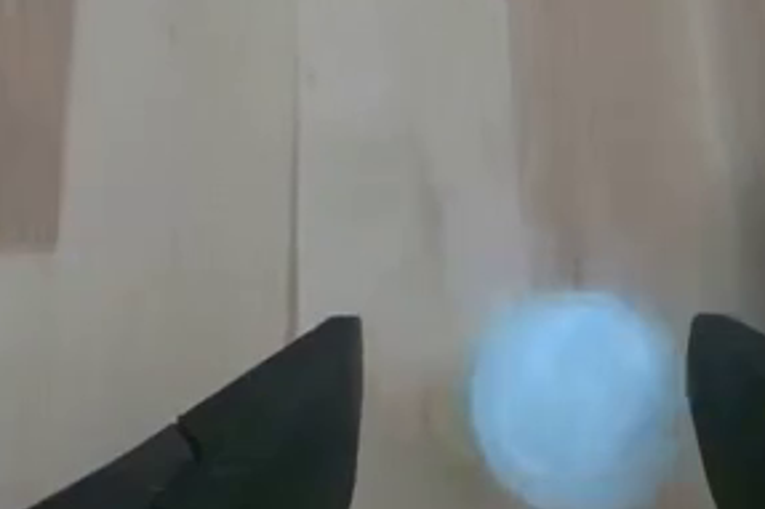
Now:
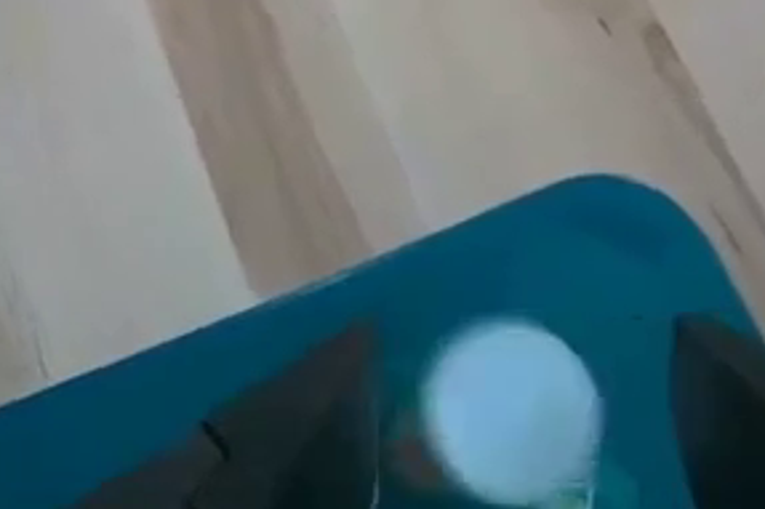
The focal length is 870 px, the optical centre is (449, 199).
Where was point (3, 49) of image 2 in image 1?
out of view
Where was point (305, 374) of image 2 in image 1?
on the gripper
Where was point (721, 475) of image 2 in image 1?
on the gripper
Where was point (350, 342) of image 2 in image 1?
on the gripper
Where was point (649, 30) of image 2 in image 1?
out of view
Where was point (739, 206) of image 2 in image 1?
out of view
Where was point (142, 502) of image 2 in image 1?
on the gripper
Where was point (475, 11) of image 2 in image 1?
out of view
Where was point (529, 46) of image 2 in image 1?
out of view
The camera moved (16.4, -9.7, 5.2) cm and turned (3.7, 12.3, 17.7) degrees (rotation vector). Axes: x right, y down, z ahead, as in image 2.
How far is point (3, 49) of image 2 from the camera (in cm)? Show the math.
Same point in image 1: out of view, so can't triangulate
Depth by eye ≈ 20.1 cm
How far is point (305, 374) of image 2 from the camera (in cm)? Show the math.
Same point in image 1: it moves with the camera, so can't triangulate
Depth by eye ≈ 8.6 cm
